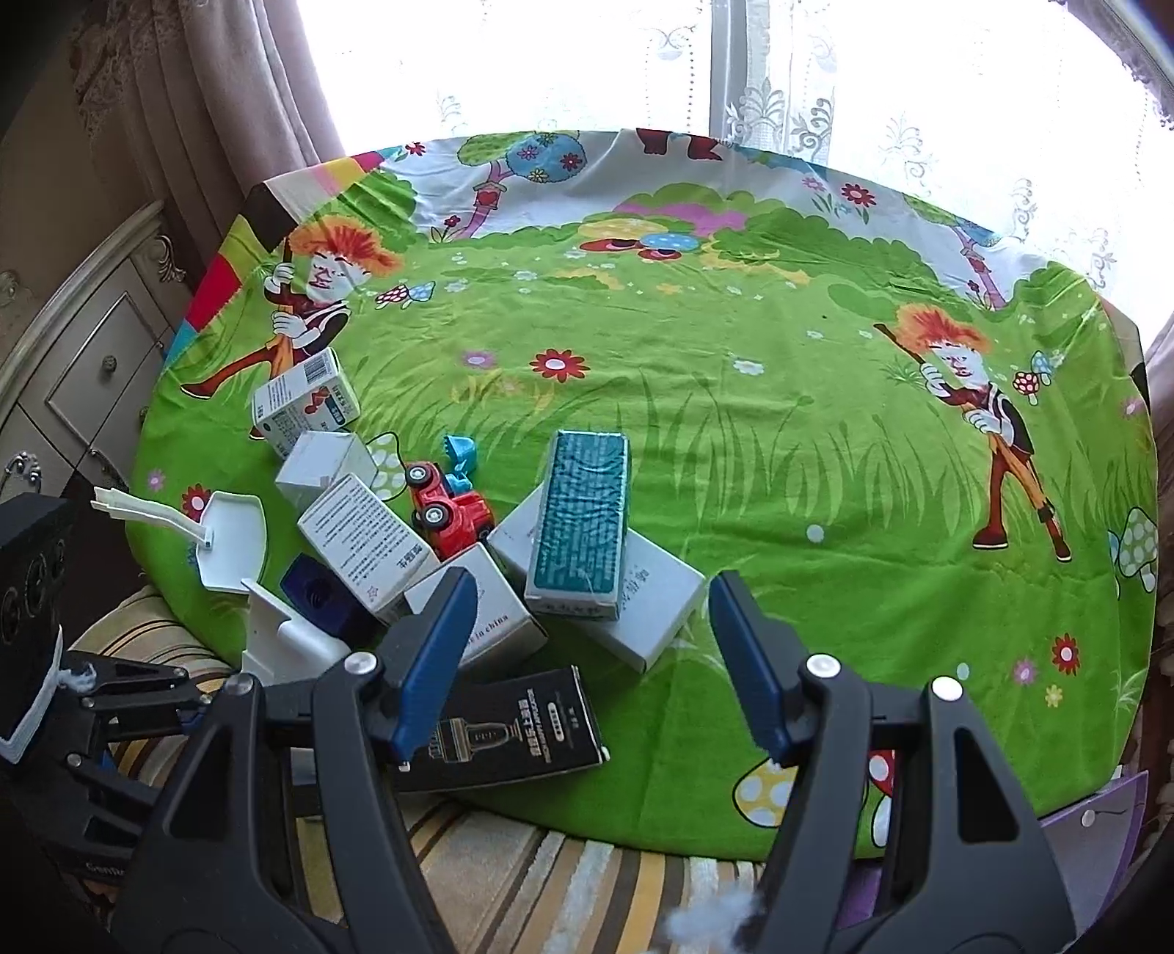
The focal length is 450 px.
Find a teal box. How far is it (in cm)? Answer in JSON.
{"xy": [582, 514], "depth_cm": 15.8}
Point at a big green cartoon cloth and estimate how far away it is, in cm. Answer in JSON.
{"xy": [734, 439], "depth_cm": 25.1}
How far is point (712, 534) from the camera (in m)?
0.217
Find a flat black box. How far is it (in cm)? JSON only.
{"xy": [513, 726], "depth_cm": 13.6}
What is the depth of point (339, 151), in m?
0.483
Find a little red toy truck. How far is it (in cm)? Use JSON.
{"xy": [451, 514], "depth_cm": 19.7}
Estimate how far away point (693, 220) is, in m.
0.423
